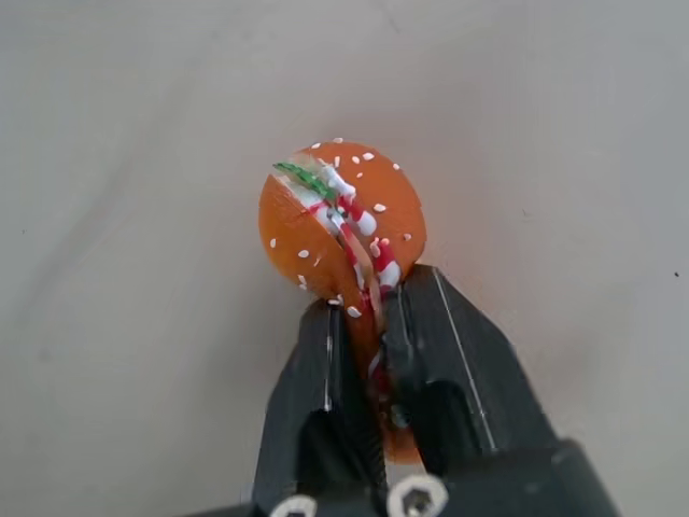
The surface at <385, 293> and the surface at <132, 181> differ in depth, and the closer of them is the surface at <385, 293>.
Of the surface at <245, 24> and the small round orange snack near <342, 222>, the camera is closer to the small round orange snack near <342, 222>.
Judging by eye, the surface at <356, 351> is 8.0 cm from the camera.
The small round orange snack near <342, 222> and the surface at <245, 24> are 7.2 cm apart.
The camera's distance to the surface at <179, 338> comes out to 10.5 cm.
Seen from the camera, of the surface at <385, 442> and the surface at <526, 266> the further one is the surface at <526, 266>.
